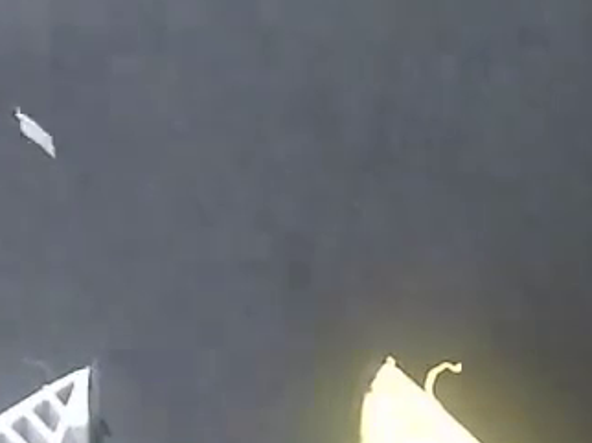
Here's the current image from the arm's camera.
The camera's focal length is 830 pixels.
1. camera to point (x=22, y=436) distance pls
Tell me briefly.
Point (x=22, y=436) is at a depth of 110mm.
2. How far is point (x=57, y=173) from where the picture was taken? Tell me briefly.
The photo places point (x=57, y=173) at a depth of 180mm.
3. Estimate depth: point (x=427, y=333). Use a full sentence.
Relative to the camera, point (x=427, y=333) sits at a depth of 181mm.
